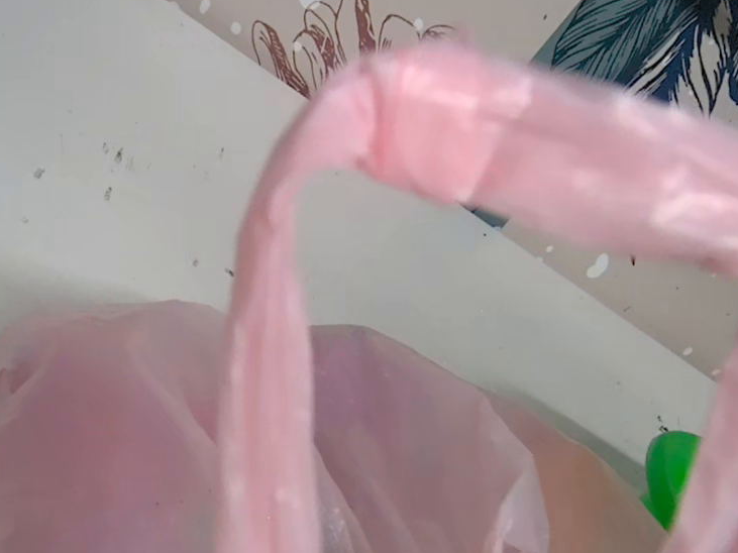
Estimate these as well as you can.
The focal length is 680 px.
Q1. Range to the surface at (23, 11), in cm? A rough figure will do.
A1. 45 centimeters.

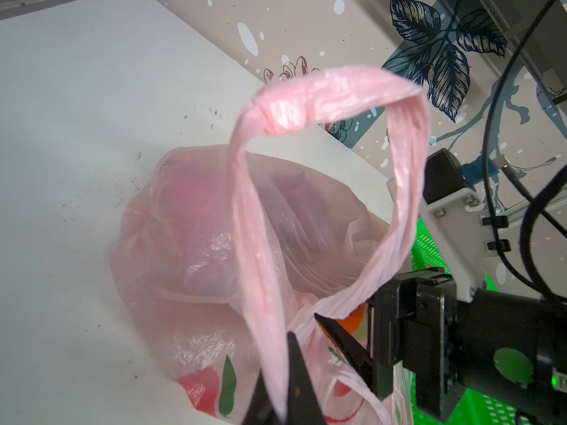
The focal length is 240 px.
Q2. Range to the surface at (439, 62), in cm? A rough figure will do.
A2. 54 centimeters.

